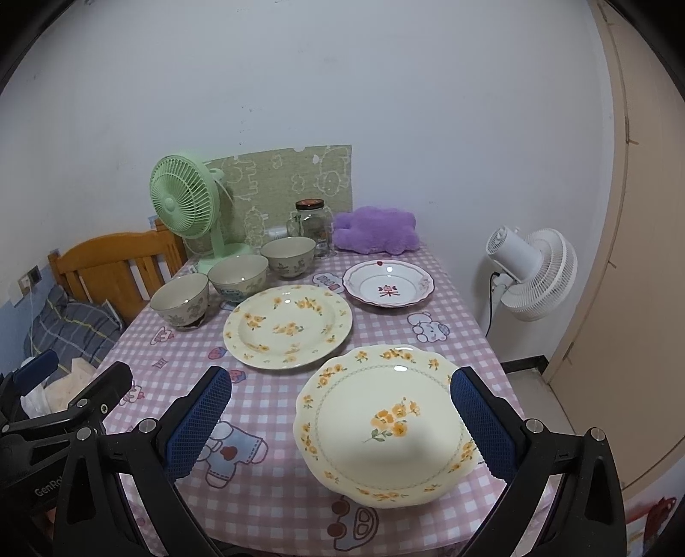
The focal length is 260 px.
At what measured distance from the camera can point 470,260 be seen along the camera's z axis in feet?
2.586

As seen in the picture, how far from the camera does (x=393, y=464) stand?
227 millimetres

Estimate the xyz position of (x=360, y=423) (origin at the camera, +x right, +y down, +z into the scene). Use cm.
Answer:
(2.4, 15.0, 28.1)

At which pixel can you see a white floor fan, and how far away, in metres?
(533, 270), 0.569 metres

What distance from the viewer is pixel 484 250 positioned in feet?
2.520

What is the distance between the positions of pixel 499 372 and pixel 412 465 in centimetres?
19.5

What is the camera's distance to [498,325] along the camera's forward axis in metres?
0.967

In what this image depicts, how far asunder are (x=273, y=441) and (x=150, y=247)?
78.8cm

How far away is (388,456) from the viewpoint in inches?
9.38

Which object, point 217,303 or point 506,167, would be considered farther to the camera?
point 506,167

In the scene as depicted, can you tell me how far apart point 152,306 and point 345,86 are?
66.8 centimetres

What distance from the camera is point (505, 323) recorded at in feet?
3.158

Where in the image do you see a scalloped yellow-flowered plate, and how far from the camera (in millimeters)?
[388, 422], 276 millimeters

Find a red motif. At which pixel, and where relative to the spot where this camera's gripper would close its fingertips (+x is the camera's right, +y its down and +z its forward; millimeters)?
(389, 289), offset (95, -44, 385)

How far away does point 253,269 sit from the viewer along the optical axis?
523mm

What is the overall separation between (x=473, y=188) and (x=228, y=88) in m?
0.752

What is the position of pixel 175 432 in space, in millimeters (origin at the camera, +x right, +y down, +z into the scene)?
(-52, 44, 63)

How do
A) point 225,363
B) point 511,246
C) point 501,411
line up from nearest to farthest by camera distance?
point 501,411 → point 225,363 → point 511,246

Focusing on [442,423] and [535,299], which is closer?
[442,423]

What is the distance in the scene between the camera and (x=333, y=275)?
1.912ft
